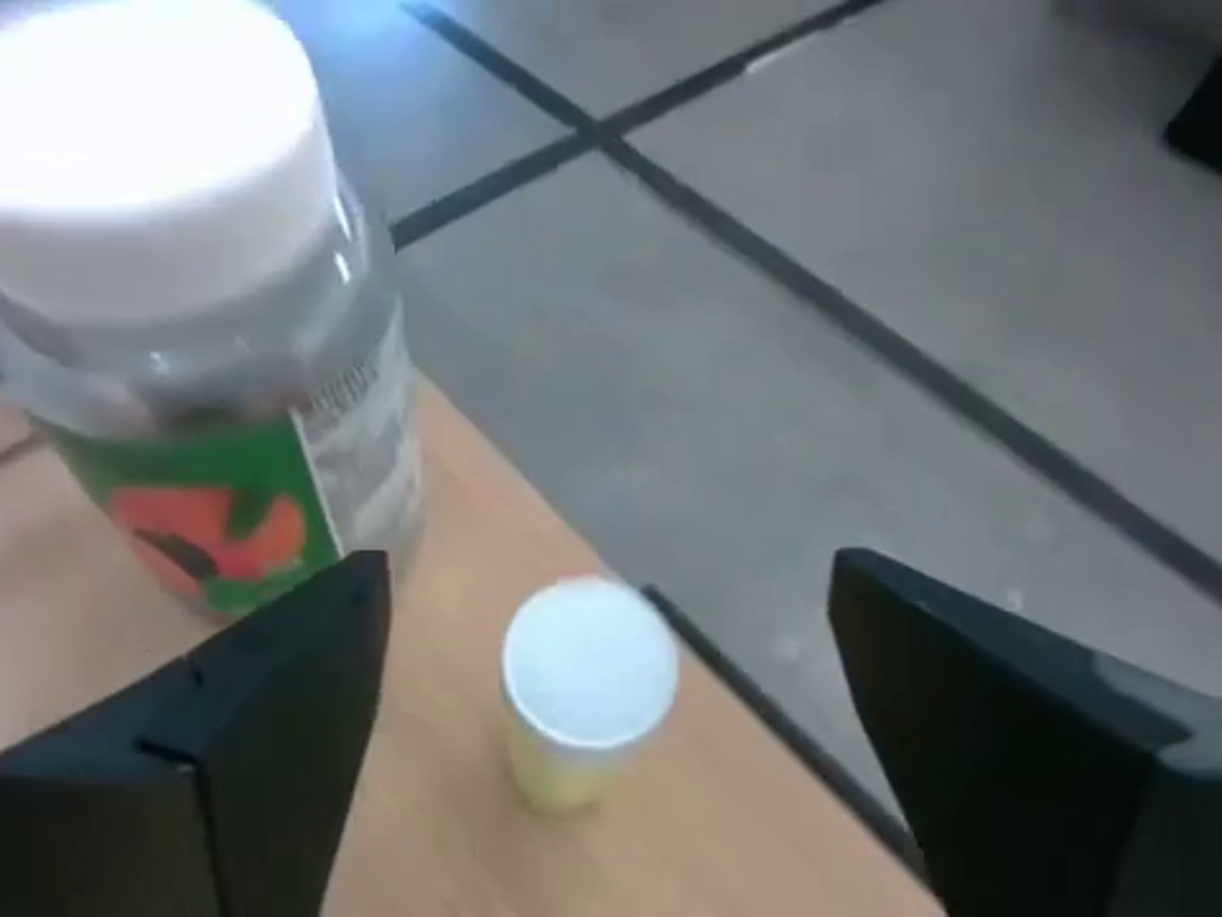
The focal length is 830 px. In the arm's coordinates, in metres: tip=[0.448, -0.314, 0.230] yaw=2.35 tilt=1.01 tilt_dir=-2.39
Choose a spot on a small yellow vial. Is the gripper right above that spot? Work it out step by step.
Small yellow vial: at (584, 676)
Spot straight below the gripper: (619, 651)
Offset right in the picture ≈ -0.005 m
Offset up in the picture ≈ -0.004 m
Picture right, in the arm's axes = (cos(yaw), sin(yaw)) = (cos(2.35), sin(2.35)) = (-0.703, 0.711)
Picture up, in the arm's axes = (-sin(yaw), cos(yaw)) = (-0.711, -0.703)
Move = offset right × picture right + offset up × picture up = -0.005 × (-0.703, 0.711) + (-0.004) × (-0.711, -0.703) = (0.006, -0.001) m
Goal = tip + move = (0.448, -0.314) + (0.006, -0.001) = (0.454, -0.315) m
Length of the move = √(0.006² + (-0.001)²) = 0.006 m
Lined up (within 0.02 m)? 0.006 < 0.02, so yes
